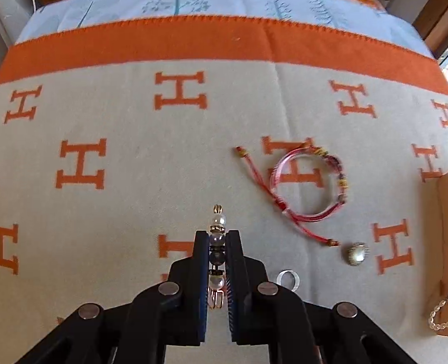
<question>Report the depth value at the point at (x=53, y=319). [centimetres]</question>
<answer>14.7 centimetres</answer>
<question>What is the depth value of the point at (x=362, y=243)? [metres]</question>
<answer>0.182 metres</answer>
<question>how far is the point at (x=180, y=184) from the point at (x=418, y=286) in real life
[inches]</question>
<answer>9.5 inches</answer>
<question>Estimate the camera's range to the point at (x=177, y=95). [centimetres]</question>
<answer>21.4 centimetres</answer>
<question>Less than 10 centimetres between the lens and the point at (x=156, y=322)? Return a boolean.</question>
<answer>True</answer>
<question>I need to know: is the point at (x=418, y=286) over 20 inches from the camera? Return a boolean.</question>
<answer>False</answer>
